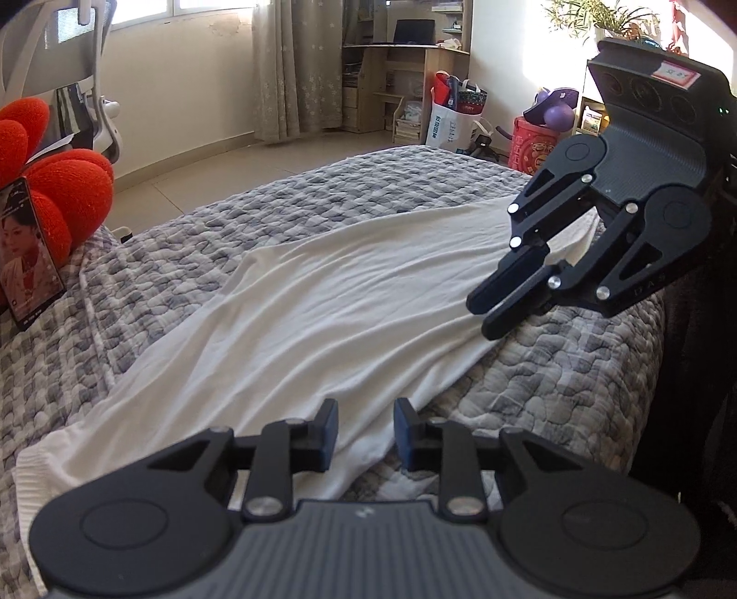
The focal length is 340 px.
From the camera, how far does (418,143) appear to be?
6.520 feet

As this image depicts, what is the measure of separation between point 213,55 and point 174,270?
7.346 ft

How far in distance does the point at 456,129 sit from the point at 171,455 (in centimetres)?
208.6

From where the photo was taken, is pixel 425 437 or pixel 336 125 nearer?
pixel 425 437

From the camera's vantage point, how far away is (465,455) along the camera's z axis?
0.271ft

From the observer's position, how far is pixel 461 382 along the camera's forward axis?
202 mm

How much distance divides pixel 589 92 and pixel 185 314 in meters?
1.828

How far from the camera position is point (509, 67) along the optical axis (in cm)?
146.8

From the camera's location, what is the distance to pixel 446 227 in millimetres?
325

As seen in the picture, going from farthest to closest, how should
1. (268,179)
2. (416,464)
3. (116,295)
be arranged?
(268,179), (116,295), (416,464)

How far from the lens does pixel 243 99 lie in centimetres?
187.8

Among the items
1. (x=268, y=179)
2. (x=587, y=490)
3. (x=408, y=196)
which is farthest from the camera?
(x=268, y=179)

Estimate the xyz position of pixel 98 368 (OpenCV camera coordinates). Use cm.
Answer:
(-20.7, 3.4, 20.8)

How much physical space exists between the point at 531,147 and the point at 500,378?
70.91 inches

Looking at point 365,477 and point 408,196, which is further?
point 408,196

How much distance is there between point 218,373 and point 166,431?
48 mm

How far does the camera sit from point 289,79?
5.862 ft

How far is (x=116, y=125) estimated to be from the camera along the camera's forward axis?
4.561ft

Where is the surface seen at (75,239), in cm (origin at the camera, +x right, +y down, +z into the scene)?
(-37.7, -11.2, 32.2)

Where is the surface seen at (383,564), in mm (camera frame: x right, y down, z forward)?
(3, 37, 44)

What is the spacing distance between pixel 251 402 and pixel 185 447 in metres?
0.103

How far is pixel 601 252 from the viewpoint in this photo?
0.140 m

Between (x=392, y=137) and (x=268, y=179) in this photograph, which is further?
(x=392, y=137)
